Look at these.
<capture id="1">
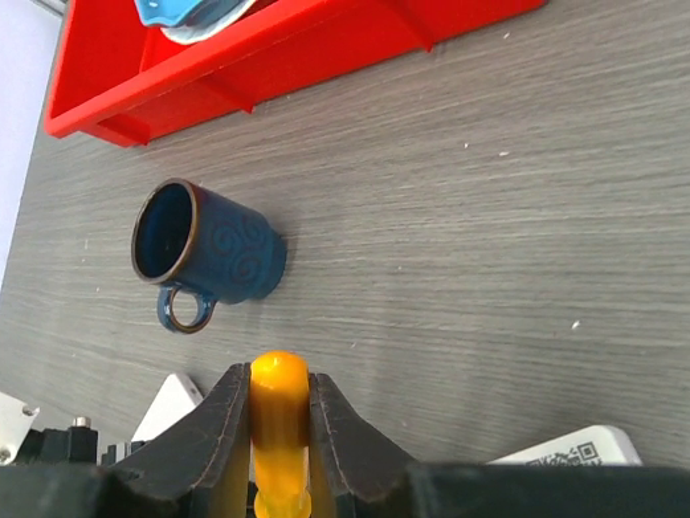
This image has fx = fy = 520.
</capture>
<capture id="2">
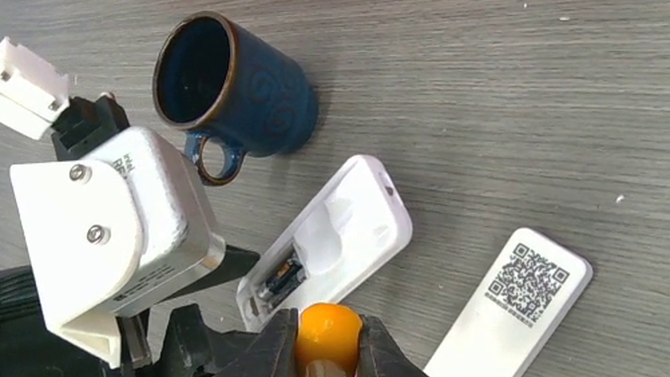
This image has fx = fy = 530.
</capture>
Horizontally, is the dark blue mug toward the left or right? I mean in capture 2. left
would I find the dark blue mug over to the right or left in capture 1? left
